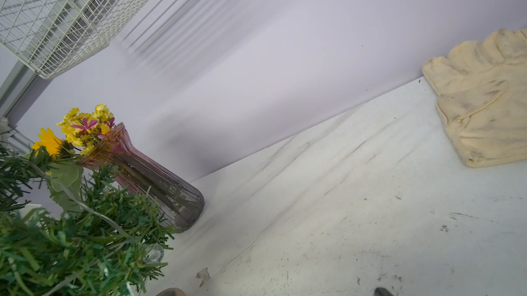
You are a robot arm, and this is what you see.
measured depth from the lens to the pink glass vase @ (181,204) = 438 mm.
